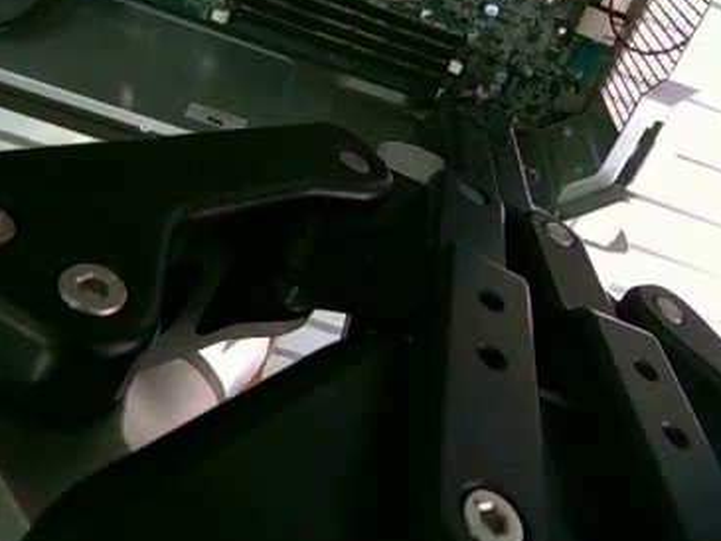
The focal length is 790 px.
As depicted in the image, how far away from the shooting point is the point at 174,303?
9.9 centimetres

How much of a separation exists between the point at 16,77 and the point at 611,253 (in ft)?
0.932

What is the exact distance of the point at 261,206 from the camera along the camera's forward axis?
3.99 inches

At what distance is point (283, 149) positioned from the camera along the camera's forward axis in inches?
4.35

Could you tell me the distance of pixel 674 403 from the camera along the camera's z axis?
9.2 cm

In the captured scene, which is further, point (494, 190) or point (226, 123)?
point (226, 123)

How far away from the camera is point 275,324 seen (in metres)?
0.115

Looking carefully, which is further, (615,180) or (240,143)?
(615,180)

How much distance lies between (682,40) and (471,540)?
12.34 inches

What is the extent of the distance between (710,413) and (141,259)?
0.255 ft

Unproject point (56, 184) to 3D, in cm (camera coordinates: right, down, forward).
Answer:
(-3.3, -1.0, 8.7)

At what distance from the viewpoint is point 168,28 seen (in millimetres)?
460

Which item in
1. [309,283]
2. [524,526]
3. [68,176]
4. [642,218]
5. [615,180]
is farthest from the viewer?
[642,218]

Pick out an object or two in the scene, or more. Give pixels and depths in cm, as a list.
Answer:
- computer case (16, 14): 40.5 cm

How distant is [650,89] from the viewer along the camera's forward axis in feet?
1.101

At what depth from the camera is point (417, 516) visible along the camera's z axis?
6.6cm

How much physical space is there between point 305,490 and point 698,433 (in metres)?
0.046

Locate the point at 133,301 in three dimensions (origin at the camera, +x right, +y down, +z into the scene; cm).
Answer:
(-2.2, 0.3, 7.8)
